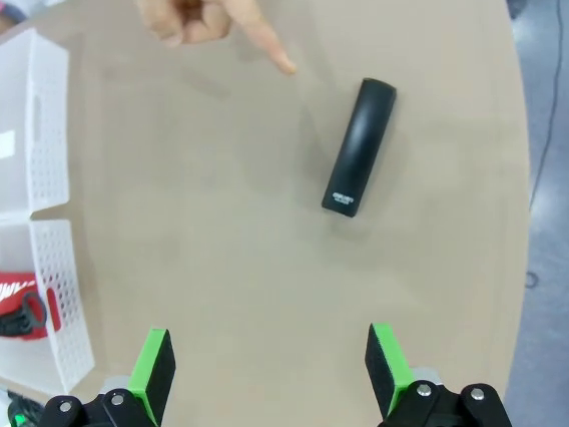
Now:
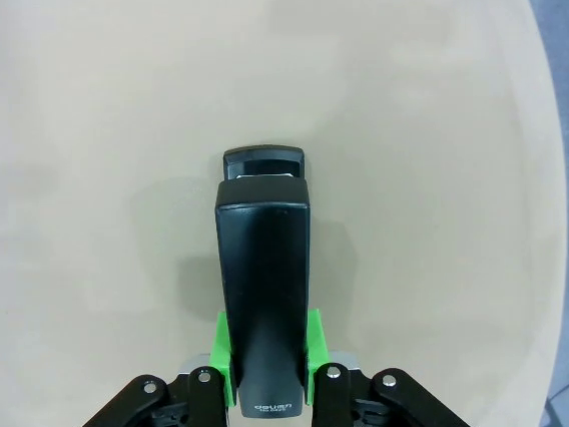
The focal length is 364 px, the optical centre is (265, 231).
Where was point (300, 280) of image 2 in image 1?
[383, 112]
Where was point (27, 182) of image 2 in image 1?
[253, 68]
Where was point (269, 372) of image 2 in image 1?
[358, 158]
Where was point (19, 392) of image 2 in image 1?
[159, 197]
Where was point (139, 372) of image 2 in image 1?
[265, 190]
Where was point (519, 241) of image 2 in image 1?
[496, 178]
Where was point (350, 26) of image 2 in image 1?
[424, 49]
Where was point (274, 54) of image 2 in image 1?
[389, 52]
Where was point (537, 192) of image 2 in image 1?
[509, 154]
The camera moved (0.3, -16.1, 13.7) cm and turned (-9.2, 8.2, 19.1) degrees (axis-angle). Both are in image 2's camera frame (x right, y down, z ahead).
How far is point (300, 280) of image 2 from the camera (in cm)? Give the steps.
In image 1: (383, 112)
Lens distortion: too large to triangulate
Estimated depth: about 10.5 cm
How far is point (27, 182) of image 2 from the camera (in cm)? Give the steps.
In image 1: (253, 68)
Lens distortion: too large to triangulate
Estimated depth: about 15.1 cm
